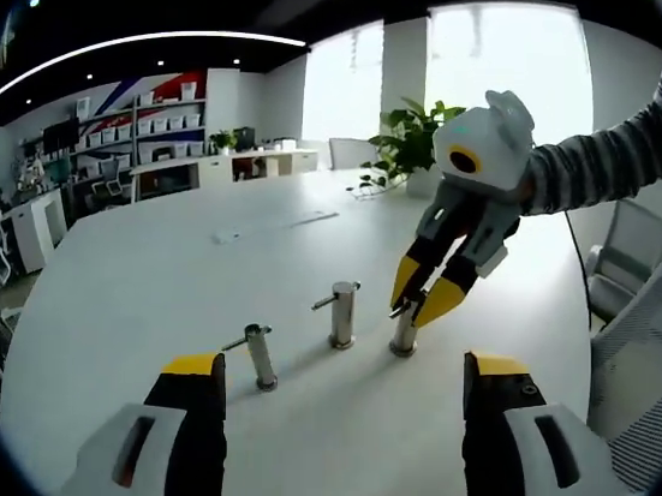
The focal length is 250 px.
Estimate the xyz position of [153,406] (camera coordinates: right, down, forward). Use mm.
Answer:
(-60, 53, 57)

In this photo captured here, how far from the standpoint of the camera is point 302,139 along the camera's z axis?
4409 mm

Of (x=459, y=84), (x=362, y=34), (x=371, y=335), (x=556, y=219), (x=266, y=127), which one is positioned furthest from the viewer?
(x=266, y=127)

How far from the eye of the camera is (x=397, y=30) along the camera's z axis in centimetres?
222.1

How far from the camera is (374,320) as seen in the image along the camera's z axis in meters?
0.271

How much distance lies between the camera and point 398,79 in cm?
246.5

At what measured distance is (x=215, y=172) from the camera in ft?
8.301

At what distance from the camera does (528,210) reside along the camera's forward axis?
0.180m

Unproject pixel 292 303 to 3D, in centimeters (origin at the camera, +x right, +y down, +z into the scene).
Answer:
(-4.5, 6.5, 29.3)

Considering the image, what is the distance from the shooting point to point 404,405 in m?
0.170

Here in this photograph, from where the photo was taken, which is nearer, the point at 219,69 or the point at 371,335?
the point at 371,335

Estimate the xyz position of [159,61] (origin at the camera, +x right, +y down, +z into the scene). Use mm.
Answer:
(-3359, -3561, 3053)

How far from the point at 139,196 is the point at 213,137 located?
208.6 cm

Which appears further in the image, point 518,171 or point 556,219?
point 556,219

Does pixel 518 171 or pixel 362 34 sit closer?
pixel 518 171

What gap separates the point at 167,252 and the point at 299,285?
0.267 metres

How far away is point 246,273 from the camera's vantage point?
1.149ft

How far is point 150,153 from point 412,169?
4916 mm

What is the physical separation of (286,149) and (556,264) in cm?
377.2

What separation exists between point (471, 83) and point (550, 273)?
256.6 cm

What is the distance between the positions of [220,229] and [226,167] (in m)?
2.444

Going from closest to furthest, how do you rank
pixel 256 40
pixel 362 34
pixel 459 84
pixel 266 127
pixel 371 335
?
pixel 371 335
pixel 459 84
pixel 362 34
pixel 256 40
pixel 266 127

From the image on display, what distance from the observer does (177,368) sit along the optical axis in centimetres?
8.2
